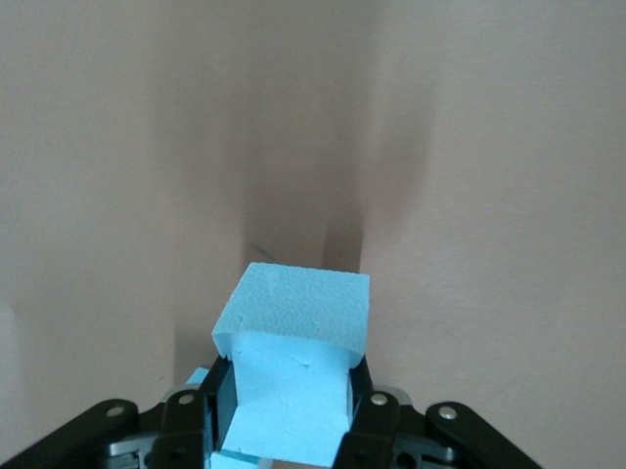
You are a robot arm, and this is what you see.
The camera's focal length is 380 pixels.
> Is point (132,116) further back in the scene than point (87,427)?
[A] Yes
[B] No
A
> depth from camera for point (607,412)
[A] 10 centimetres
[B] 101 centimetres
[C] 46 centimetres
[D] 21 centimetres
D
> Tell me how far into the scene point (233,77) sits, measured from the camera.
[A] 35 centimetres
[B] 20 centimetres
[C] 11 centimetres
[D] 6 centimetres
B
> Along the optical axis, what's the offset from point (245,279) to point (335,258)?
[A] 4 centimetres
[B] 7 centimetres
A
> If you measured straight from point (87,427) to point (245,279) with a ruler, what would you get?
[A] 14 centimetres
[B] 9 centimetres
B
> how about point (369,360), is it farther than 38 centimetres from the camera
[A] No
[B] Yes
A
